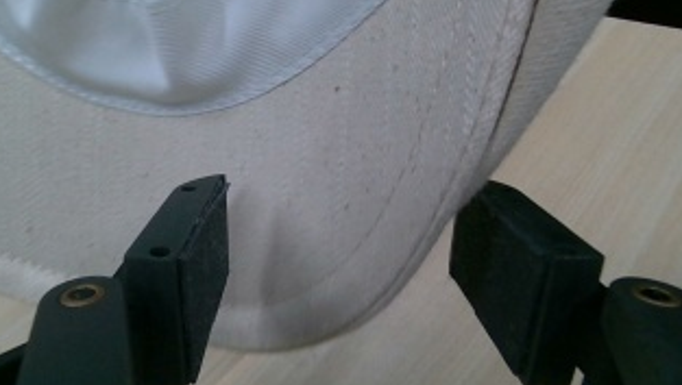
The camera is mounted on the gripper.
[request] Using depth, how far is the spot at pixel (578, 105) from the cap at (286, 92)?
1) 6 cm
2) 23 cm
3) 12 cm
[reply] 2) 23 cm
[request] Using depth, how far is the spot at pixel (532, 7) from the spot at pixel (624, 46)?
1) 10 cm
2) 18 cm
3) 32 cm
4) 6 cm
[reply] 3) 32 cm
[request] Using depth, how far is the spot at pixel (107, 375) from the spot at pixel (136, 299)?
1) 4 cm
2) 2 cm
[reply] 2) 2 cm
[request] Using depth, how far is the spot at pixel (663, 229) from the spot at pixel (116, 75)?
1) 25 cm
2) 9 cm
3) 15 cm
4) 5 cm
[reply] 1) 25 cm
